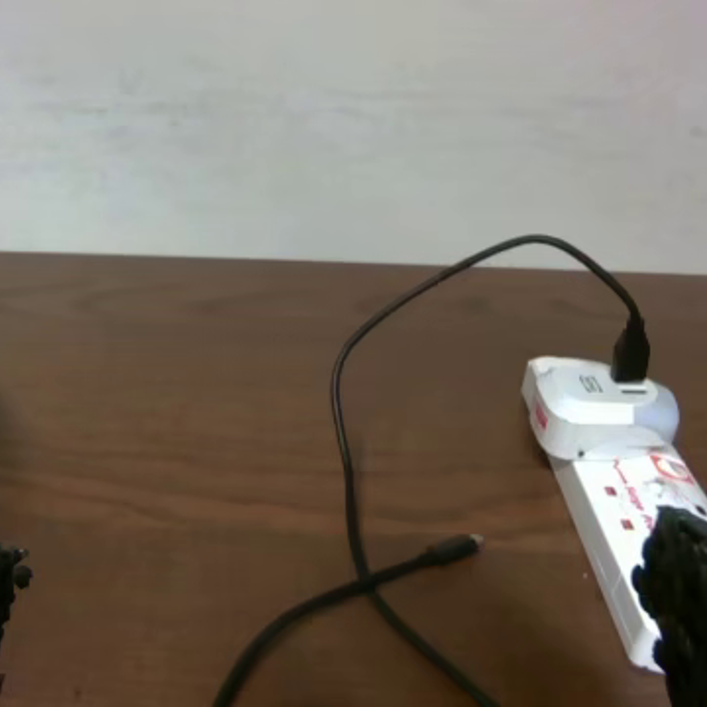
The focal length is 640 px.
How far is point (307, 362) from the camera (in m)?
0.46
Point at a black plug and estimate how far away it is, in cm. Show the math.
Position in the image: (629, 370)
Edge pixels: (630, 319), (630, 381)
Apparent span = 381 - 319 = 62 px
Actual span ≈ 3.3 cm
Distance = focal length × actual span / apparent span = 640 × 3.3 / 62 = 34.1 cm
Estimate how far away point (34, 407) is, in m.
0.41
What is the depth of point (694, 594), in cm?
8.0
